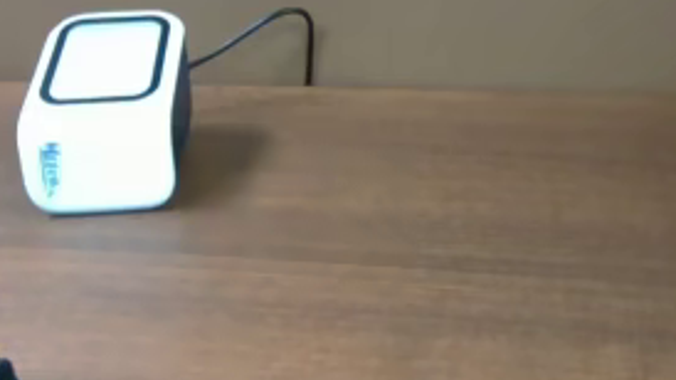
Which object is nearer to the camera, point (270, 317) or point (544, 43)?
point (270, 317)

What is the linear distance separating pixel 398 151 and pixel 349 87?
0.405 ft

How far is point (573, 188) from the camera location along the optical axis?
486 mm

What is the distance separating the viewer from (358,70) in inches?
25.15

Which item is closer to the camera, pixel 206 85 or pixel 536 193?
pixel 536 193

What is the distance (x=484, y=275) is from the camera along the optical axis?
421 mm

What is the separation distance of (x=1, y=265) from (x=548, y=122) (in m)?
0.364

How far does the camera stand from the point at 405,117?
0.586m

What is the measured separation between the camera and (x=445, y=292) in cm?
41.1

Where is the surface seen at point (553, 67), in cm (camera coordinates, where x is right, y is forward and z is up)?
(16.9, 60.9, 9.5)

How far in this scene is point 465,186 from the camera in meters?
0.498

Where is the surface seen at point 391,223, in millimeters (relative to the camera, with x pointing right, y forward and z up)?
(32, 468, -19)

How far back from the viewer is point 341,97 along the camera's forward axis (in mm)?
622

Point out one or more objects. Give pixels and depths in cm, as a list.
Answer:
- scanner (104, 114): 47.7 cm

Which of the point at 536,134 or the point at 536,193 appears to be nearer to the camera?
the point at 536,193

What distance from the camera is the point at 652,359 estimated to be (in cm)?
36.0

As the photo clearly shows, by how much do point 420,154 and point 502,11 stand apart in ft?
0.462
